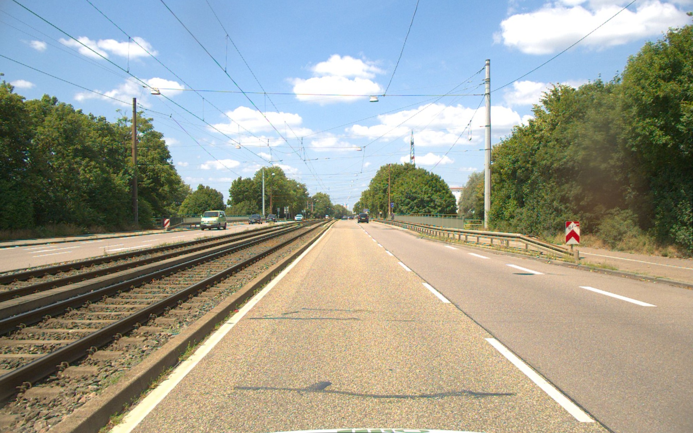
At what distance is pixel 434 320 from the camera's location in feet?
27.0

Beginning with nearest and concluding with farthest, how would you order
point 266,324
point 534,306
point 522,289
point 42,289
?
point 266,324 → point 534,306 → point 42,289 → point 522,289

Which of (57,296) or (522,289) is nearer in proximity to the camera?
(57,296)

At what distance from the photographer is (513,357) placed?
6.24 meters

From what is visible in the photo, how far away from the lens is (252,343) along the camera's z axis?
22.0 feet

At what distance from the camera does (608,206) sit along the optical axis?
26.6 metres

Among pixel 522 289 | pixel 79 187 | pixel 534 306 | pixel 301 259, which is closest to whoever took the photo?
pixel 534 306

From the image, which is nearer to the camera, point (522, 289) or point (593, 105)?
point (522, 289)

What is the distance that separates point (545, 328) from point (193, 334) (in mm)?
4629

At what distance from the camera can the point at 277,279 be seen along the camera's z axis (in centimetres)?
1320

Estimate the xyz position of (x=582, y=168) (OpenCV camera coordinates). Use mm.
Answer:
(12638, -2346, 32050)

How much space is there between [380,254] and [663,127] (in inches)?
421

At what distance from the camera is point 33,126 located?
41235 millimetres

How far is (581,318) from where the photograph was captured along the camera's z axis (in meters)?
8.79

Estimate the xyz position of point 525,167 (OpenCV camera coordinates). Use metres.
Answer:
(10.00, -2.51, 33.61)

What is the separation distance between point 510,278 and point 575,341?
732cm

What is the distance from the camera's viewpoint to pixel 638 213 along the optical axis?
23.7 meters

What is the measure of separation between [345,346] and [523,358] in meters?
1.95

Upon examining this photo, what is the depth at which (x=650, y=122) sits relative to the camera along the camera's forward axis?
1926 cm

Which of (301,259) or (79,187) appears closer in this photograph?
(301,259)

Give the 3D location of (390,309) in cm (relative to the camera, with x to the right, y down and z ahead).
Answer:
(61, 146, 929)

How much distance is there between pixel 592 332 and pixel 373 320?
9.57ft

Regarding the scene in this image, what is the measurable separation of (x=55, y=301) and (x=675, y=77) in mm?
19148
